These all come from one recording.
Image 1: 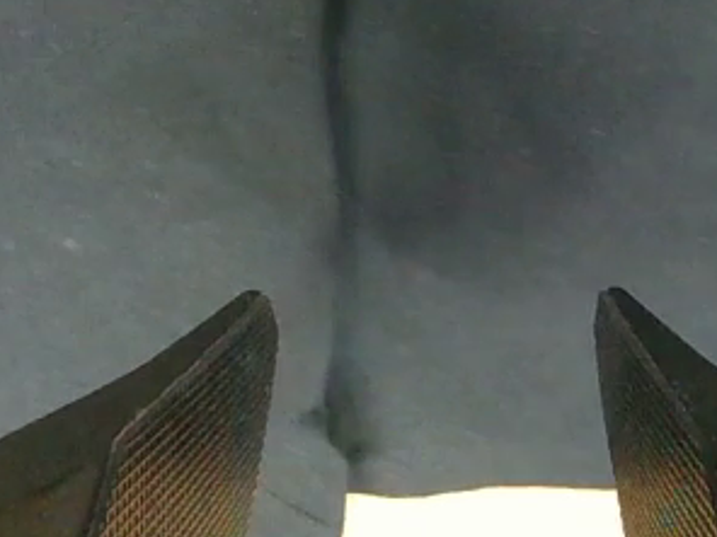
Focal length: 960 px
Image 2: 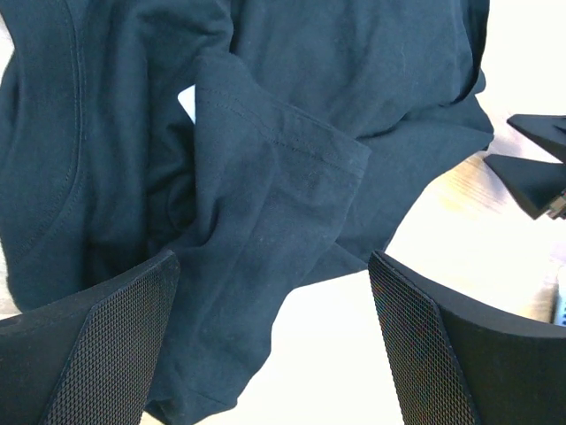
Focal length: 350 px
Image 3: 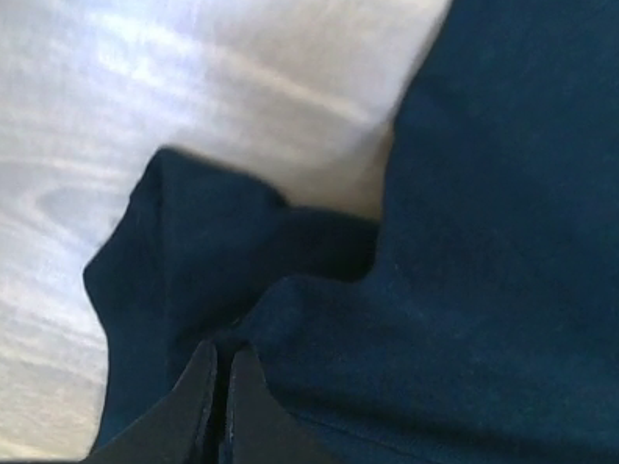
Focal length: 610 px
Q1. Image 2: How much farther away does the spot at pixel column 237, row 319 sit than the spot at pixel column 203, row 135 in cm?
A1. ~2.6cm

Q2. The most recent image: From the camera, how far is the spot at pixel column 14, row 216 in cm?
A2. ~18.5cm

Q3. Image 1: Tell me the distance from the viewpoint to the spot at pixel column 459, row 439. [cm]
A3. ~21.9cm

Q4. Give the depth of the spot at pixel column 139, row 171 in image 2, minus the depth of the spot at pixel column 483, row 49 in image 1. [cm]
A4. 3.5cm

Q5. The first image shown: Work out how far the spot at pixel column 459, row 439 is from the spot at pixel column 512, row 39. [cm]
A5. ~10.7cm

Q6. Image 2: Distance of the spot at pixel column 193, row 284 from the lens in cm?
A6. ~16.9cm

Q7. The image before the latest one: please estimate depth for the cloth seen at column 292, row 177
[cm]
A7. ~21.0cm

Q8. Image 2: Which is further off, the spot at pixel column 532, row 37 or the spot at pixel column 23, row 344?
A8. the spot at pixel column 532, row 37

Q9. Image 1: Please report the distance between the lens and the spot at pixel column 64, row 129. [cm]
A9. ~16.6cm

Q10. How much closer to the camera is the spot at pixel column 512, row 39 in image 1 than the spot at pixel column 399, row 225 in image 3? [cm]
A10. 5.3cm

